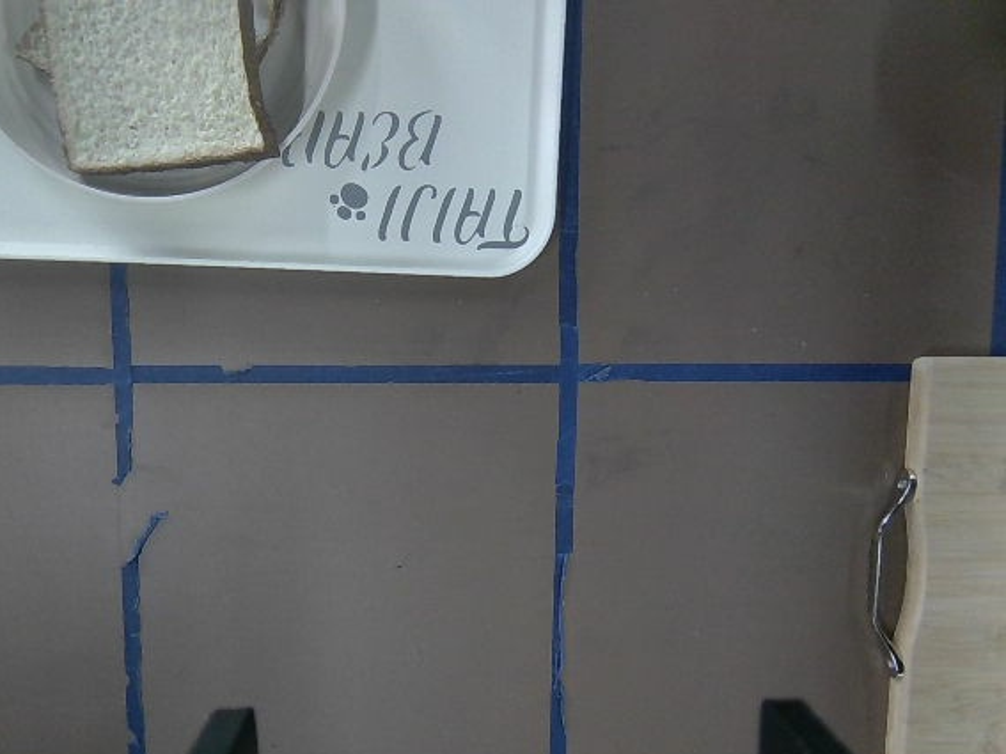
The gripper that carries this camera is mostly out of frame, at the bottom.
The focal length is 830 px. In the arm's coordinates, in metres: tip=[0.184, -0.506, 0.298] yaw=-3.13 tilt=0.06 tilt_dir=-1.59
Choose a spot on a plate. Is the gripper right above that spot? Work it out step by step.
Plate: pixel (15, 93)
Going straight down, the gripper lands at: (464, 504)
Gap right in the image: about -0.233 m
Gap up in the image: about 0.227 m
Image right, in the arm's axes = (cos(yaw), sin(yaw)) = (cos(-3.13), sin(-3.13)) = (-1.000, -0.012)
Image up, in the arm's axes = (-sin(yaw), cos(yaw)) = (0.012, -1.000)
Move = gap right * image right + gap up * image up = -0.233 * (-1.000, -0.012) + 0.227 * (0.012, -1.000) = (0.236, -0.224) m
Goal = tip + move = (0.184, -0.506) + (0.236, -0.224) = (0.420, -0.730) m
Distance to move = sqrt(0.236^2 + (-0.224)^2) = 0.325 m
Lined up (within 0.02 m)? 0.325 >= 0.02, so no
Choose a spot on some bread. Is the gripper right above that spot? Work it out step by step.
Bread: pixel (157, 84)
Going straight down, the gripper lands at: (464, 504)
Gap right in the image: about -0.146 m
Gap up in the image: about 0.216 m
Image right, in the arm's axes = (cos(yaw), sin(yaw)) = (cos(-3.13), sin(-3.13)) = (-1.000, -0.012)
Image up, in the arm's axes = (-sin(yaw), cos(yaw)) = (0.012, -1.000)
Move = gap right * image right + gap up * image up = -0.146 * (-1.000, -0.012) + 0.216 * (0.012, -1.000) = (0.149, -0.214) m
Goal = tip + move = (0.184, -0.506) + (0.149, -0.214) = (0.333, -0.720) m
Distance to move = sqrt(0.149^2 + (-0.214)^2) = 0.261 m
Lined up (within 0.02 m)? 0.261 >= 0.02, so no
